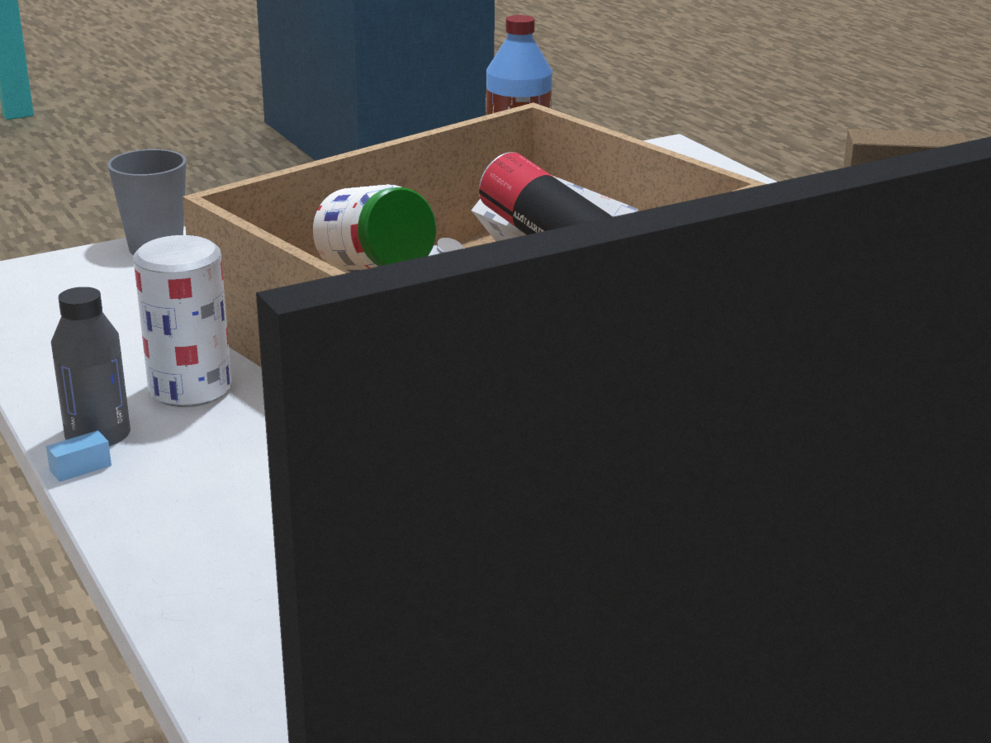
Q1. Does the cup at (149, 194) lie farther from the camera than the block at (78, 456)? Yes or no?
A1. yes

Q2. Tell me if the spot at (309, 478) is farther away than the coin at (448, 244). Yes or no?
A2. no

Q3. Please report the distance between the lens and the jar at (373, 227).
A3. 1.197 metres

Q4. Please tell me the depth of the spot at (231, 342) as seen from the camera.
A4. 1.260 metres

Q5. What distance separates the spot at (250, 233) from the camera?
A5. 1.179 metres

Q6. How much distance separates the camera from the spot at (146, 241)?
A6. 1.420 metres

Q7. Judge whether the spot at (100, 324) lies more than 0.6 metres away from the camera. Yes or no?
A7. yes

